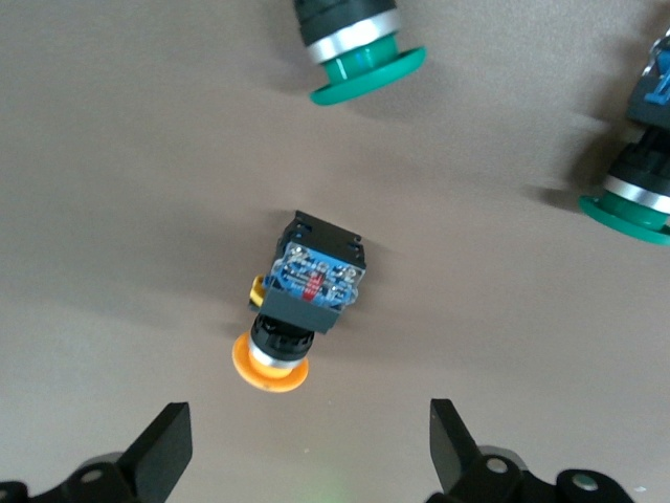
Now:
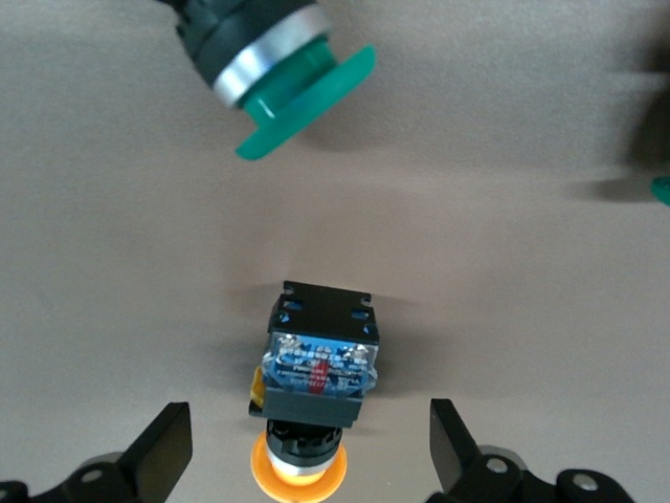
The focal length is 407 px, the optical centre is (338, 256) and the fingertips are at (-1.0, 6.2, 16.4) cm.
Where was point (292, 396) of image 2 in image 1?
[288, 298]
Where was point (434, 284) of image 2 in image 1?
[410, 239]
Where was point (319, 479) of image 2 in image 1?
[284, 376]
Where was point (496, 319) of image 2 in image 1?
[448, 278]
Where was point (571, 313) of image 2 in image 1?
[503, 285]
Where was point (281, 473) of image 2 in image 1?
[256, 362]
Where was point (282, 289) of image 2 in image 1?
[294, 216]
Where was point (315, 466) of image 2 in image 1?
[287, 362]
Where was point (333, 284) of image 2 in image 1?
[334, 222]
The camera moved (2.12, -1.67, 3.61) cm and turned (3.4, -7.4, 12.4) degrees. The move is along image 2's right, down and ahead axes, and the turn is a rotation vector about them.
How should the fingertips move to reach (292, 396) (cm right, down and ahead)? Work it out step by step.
Same point in image 1: (288, 298)
Lens distortion: small
Corrected for the turn = (288, 298) rotated by (-3.4, 7.4, -12.4) degrees = (353, 326)
Shift in y = 326 - 396 = -70 px
Pixels from centre = 326 - 256 = 70 px
Depth = (focal length * move down - pixels from centre * move ahead) / shift = (407 * (-1.67) - 70 * 3.61) / (-70) = (-679.69 - 252.7) / (-70) = -932.39 / (-70) = 13.3 cm
Right of the camera = (x - centre x) * depth / focal length = (292 - 338) * 13.3 / 407 = -1.5 cm
Down from the camera = (y - centre y) * depth / focal length = (396 - 256) * 13.3 / 407 = 4.6 cm
From the fingertips = (right, down, depth) - fingertips = (-1.5, 4.6, 13.3) - (-1.0, 6.2, 16.4) = (-0.5, -1.6, -3.1) cm
Would closing now pinch that exact spot? no
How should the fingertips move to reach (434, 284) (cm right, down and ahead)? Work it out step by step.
Same point in image 1: (410, 239)
Lens distortion: small
Corrected for the turn = (410, 239) rotated by (-3.4, 7.4, -12.4) degrees = (462, 242)
Shift in y = 242 - 284 = -42 px
Pixels from centre = 242 - 256 = -14 px
Depth = (focal length * move down - pixels from centre * move ahead) / shift = (407 * (-1.67) - (-14) * 3.61) / (-42) = (-679.69 - (-50.54)) / (-42) = -629.15 / (-42) = 15.0 cm
Right of the camera = (x - centre x) * depth / focal length = (434 - 338) * 15.0 / 407 = 3.5 cm
Down from the camera = (y - centre y) * depth / focal length = (284 - 256) * 15.0 / 407 = 1.0 cm
From the fingertips = (right, down, depth) - fingertips = (3.5, 1.0, 15.0) - (-1.0, 6.2, 16.4) = (4.5, -5.2, -1.4) cm
Would closing now pinch that exact spot? no
